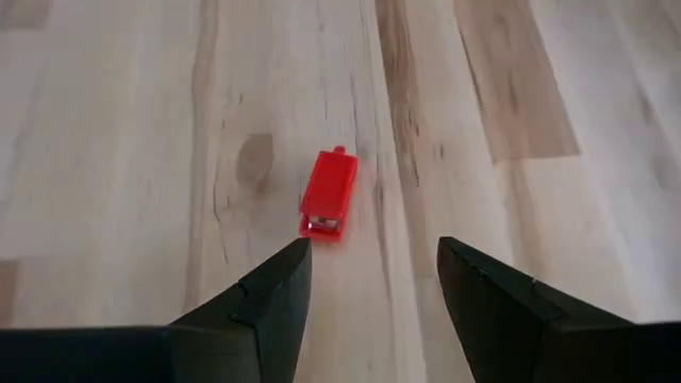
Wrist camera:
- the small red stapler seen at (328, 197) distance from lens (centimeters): 13
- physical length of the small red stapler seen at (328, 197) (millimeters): 41
